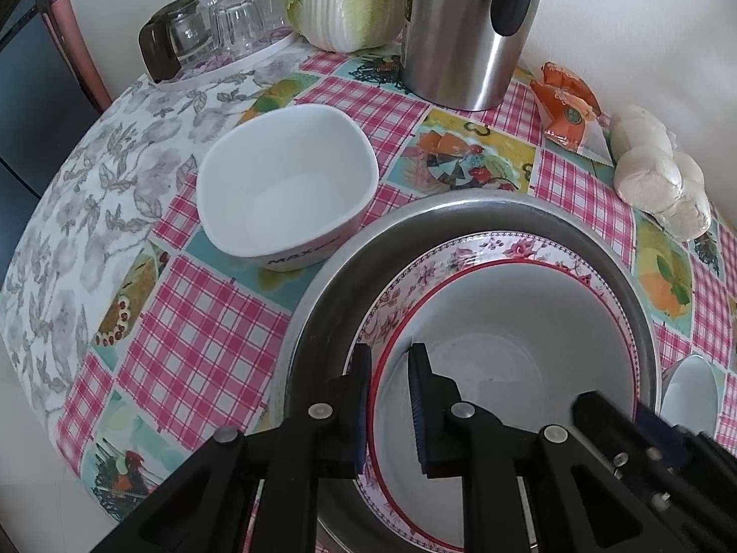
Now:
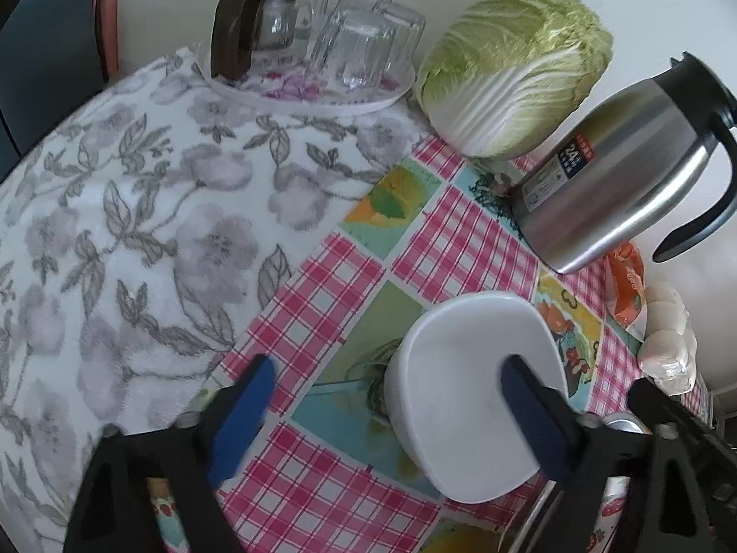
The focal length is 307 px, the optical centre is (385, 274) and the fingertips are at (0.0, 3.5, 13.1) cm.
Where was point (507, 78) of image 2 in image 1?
out of view
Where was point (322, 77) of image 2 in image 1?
[234, 50]
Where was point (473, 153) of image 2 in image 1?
[345, 48]
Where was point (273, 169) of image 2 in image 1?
[194, 116]
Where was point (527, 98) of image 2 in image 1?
out of view
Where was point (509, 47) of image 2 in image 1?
out of view
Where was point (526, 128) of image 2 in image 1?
[364, 6]
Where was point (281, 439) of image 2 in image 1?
[178, 266]
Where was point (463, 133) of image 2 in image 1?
[324, 37]
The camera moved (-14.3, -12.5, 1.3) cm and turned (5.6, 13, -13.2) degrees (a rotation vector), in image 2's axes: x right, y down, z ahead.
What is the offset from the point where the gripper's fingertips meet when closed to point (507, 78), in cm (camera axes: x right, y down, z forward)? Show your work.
Same point in image 1: out of view, so can't triangulate
Estimated depth ≈ 19.7 cm
Right of the camera ≈ 9.8 cm
Down from the camera ≈ -15.8 cm
Offset = (right, down, depth) - fingertips = (9.8, -15.8, 19.7) - (0.0, 3.5, 13.1) = (9.8, -19.3, 6.6) cm
Would the fingertips close on that exact spot? no
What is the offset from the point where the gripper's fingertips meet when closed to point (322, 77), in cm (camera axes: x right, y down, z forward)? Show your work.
Same point in image 1: (234, 50)
Lens distortion: too large to triangulate
Estimated depth ≈ 25.4 cm
Right of the camera ≈ -6.2 cm
Down from the camera ≈ -19.5 cm
Offset = (right, down, depth) - fingertips = (-6.2, -19.5, 25.4) - (0.0, 3.5, 13.1) = (-6.2, -23.0, 12.3) cm
Would the fingertips close on that exact spot? no
